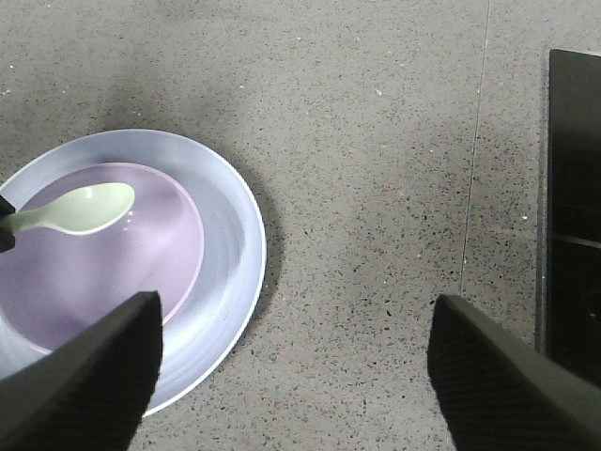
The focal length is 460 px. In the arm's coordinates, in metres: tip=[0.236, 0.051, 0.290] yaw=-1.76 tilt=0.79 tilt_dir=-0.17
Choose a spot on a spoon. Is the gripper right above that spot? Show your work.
Spoon: at (86, 210)
Spot straight below the gripper: (299, 383)
Gap right in the image ≈ -0.155 m
Gap up in the image ≈ 0.115 m
Image right, in the arm's axes = (cos(yaw), sin(yaw)) = (cos(-1.76), sin(-1.76)) = (-0.188, -0.982)
Image up, in the arm's axes = (-sin(yaw), cos(yaw)) = (0.982, -0.188)
Move = gap right × image right + gap up × image up = -0.155 × (-0.188, -0.982) + 0.115 × (0.982, -0.188) = (0.142, 0.131) m
Goal = tip + move = (0.236, 0.051) + (0.142, 0.131) = (0.378, 0.182) m
Distance to move = √(0.142² + 0.131²) = 0.193 m
Lined up (within 0.02 m)? 0.193 ≥ 0.02, so no
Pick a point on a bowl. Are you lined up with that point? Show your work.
Bowl: at (80, 276)
Spot straight below the gripper: (299, 383)
Gap right in the image ≈ -0.152 m
Gap up in the image ≈ 0.068 m
Image right, in the arm's axes = (cos(yaw), sin(yaw)) = (cos(-1.76), sin(-1.76)) = (-0.188, -0.982)
Image up, in the arm's axes = (-sin(yaw), cos(yaw)) = (0.982, -0.188)
Move = gap right × image right + gap up × image up = -0.152 × (-0.188, -0.982) + 0.068 × (0.982, -0.188) = (0.095, 0.136) m
Goal = tip + move = (0.236, 0.051) + (0.095, 0.136) = (0.331, 0.187) m
Distance to move = √(0.095² + 0.136²) = 0.166 m
Lined up (within 0.02 m)? 0.166 ≥ 0.02, so no
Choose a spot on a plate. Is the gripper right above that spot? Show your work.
Plate: at (208, 324)
Spot straight below the gripper: (299, 383)
Gap right in the image ≈ -0.063 m
Gap up in the image ≈ 0.037 m
Image right, in the arm's axes = (cos(yaw), sin(yaw)) = (cos(-1.76), sin(-1.76)) = (-0.188, -0.982)
Image up, in the arm's axes = (-sin(yaw), cos(yaw)) = (0.982, -0.188)
Move = gap right × image right + gap up × image up = -0.063 × (-0.188, -0.982) + 0.037 × (0.982, -0.188) = (0.048, 0.055) m
Goal = tip + move = (0.236, 0.051) + (0.048, 0.055) = (0.284, 0.106) m
Distance to move = √(0.048² + 0.055²) = 0.073 m
Lined up (within 0.02 m)? 0.073 ≥ 0.02, so no
